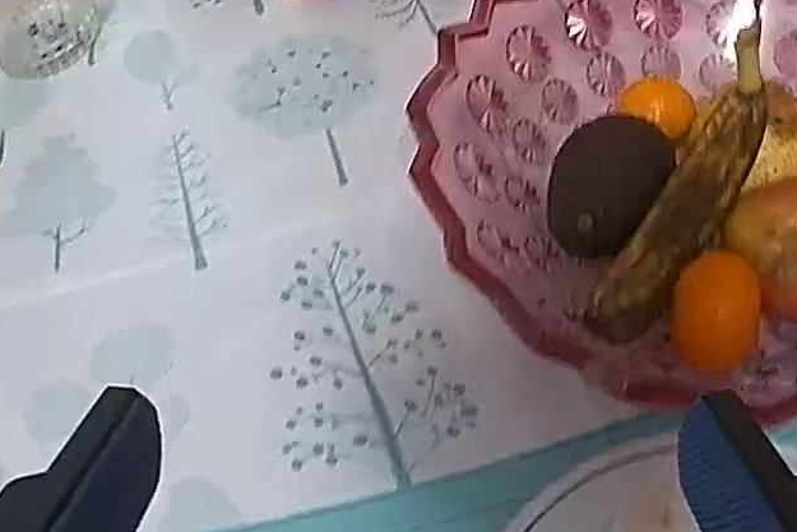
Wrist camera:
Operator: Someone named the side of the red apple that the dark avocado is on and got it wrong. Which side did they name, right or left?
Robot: right
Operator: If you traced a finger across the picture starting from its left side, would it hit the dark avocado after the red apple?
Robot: no
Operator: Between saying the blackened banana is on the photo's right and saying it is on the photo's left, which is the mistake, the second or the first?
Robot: the second
